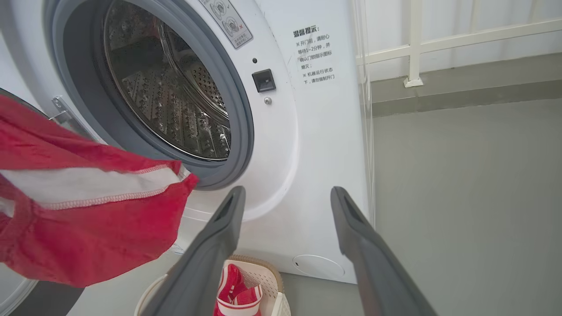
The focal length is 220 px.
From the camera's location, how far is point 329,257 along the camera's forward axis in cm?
37.1

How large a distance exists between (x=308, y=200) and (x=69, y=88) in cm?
39.9

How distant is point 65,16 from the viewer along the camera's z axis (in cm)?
24.0

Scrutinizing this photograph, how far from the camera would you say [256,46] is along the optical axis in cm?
20.2

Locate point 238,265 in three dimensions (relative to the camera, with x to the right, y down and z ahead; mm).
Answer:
(-84, 217, 426)

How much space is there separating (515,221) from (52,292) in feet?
2.829

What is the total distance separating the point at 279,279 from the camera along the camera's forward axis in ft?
1.176

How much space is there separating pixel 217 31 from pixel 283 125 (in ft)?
0.375

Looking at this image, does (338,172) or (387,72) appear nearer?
(338,172)

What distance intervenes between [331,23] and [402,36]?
86.7cm

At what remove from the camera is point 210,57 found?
22.1 cm

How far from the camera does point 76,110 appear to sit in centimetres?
34.8

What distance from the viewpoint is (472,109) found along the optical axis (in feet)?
2.576

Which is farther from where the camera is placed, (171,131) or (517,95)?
(517,95)

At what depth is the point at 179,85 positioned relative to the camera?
610mm

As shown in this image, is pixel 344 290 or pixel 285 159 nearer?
pixel 285 159

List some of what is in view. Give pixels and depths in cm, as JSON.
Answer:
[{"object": "drum", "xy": [176, 97], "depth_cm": 59.5}]

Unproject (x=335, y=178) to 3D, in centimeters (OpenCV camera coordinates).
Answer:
(6.5, 2.6, 25.4)
